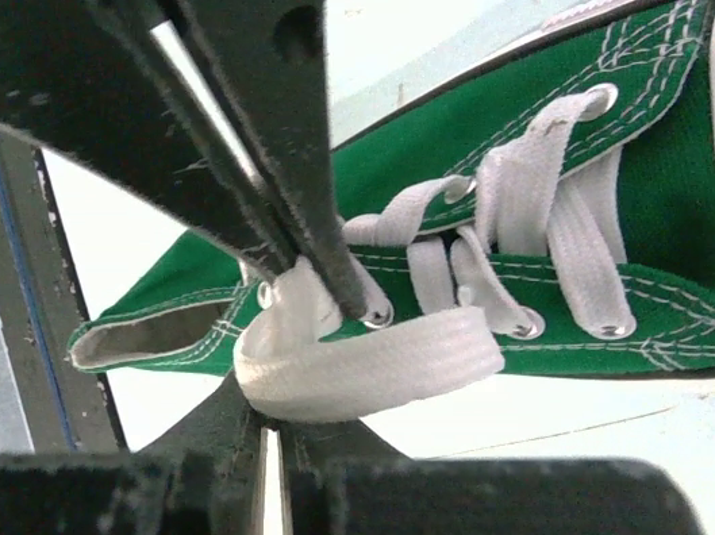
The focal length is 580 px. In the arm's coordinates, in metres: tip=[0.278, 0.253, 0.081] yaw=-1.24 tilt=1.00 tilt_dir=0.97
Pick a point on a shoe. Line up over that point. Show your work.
Shoe: at (592, 228)
Going straight down, the gripper lands at: (419, 311)
Offset right in the picture ≈ 0.066 m
Offset up in the picture ≈ 0.032 m
Picture right, in the arm's axes = (cos(yaw), sin(yaw)) = (cos(-1.24), sin(-1.24)) = (0.325, -0.946)
Picture up, in the arm's axes = (-sin(yaw), cos(yaw)) = (0.946, 0.325)
Move = offset right · picture right + offset up · picture up = 0.066 · (0.325, -0.946) + 0.032 · (0.946, 0.325) = (0.052, -0.052) m
Target = tip + move = (0.278, 0.253) + (0.052, -0.052) = (0.330, 0.201) m
Length of the move = √(0.052² + (-0.052)²) = 0.074 m
Lined up before the move (within 0.02 m)? 0.074 ≥ 0.02, so no
